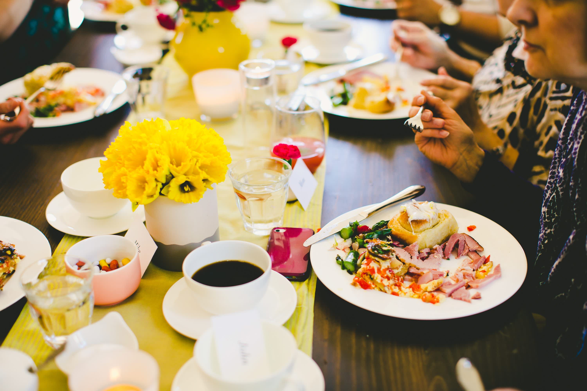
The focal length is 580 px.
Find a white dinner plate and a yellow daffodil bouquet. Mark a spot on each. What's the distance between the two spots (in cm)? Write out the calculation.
White dinner plate: pixel (417, 306), depth: about 67.2 cm
Yellow daffodil bouquet: pixel (164, 161), depth: about 68.2 cm
Difference across the image: about 33.9 cm
Depth difference = 68.2 - 67.2 = 1.0 cm
Total distance = sqrt(difference across the image^2 + depth difference^2) = sqrt(33.9^2 + 1.0^2) = 33.9 cm
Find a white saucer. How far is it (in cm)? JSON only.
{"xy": [199, 318], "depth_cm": 66.6}
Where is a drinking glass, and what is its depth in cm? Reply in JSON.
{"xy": [58, 298], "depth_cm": 62.0}
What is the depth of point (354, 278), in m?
0.71
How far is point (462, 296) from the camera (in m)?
0.68
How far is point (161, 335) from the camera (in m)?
0.66
